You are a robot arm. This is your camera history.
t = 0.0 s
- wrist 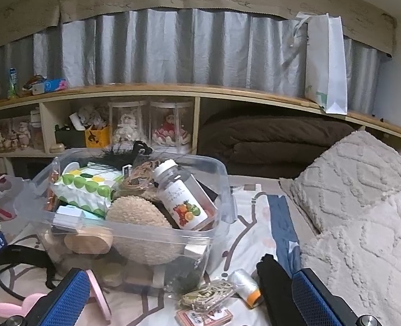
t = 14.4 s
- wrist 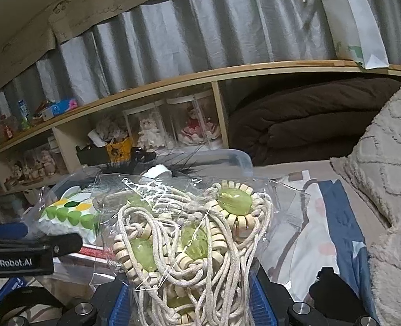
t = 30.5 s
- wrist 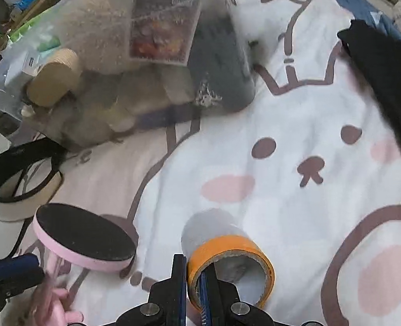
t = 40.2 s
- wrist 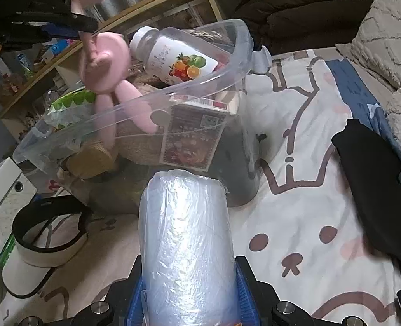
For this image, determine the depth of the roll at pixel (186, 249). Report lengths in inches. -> 3.4 inches
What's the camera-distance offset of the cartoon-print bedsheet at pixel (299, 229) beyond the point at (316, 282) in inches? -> 2.3 inches
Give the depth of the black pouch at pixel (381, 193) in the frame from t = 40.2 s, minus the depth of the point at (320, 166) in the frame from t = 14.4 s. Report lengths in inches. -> -17.6 inches
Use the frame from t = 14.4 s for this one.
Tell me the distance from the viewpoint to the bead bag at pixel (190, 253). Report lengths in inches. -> 4.1 inches
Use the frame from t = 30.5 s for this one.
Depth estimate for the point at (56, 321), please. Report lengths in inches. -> 6.3 inches
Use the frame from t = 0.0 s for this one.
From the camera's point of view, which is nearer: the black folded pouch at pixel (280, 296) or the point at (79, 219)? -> The point at (79, 219)
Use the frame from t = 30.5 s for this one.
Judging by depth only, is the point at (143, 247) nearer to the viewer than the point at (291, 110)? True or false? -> True
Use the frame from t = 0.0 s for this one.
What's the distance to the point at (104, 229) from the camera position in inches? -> 12.0 inches
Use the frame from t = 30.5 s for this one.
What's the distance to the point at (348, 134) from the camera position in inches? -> 7.1 inches
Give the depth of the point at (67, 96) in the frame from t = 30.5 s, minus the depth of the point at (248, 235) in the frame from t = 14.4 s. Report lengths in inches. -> 5.4 inches
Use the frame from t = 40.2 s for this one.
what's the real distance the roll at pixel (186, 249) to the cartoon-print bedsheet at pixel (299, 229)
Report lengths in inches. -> 8.3 inches
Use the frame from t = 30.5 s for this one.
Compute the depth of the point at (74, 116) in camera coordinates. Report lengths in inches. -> 11.3 inches
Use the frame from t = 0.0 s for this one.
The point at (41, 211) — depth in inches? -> 12.5 inches
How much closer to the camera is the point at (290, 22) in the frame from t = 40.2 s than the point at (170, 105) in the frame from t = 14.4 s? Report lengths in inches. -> 12.7 inches
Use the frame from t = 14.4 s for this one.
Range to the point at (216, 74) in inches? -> 27.5 inches
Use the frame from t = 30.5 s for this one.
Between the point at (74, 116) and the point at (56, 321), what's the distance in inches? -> 9.8 inches
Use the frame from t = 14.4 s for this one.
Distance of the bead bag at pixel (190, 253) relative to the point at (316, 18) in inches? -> 41.6 inches
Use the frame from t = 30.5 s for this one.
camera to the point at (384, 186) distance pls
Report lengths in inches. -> 5.5 inches
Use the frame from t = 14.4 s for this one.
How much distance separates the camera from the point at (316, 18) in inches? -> 30.6 inches
